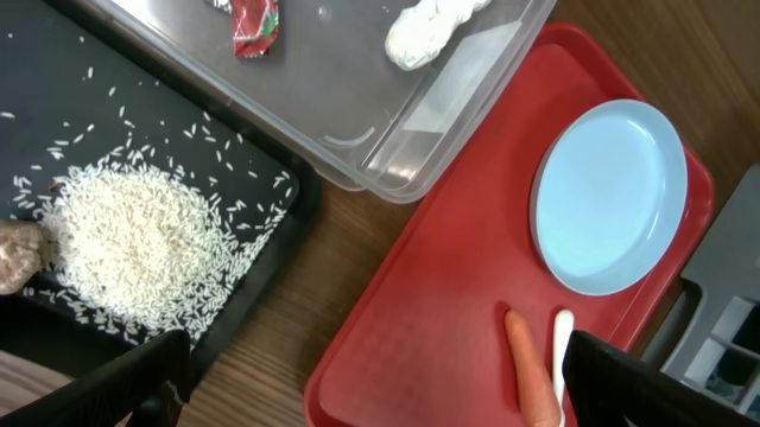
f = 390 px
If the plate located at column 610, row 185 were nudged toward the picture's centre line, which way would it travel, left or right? Left
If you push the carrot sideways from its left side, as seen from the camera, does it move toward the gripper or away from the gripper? Away from the gripper
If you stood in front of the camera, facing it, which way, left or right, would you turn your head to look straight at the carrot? Left
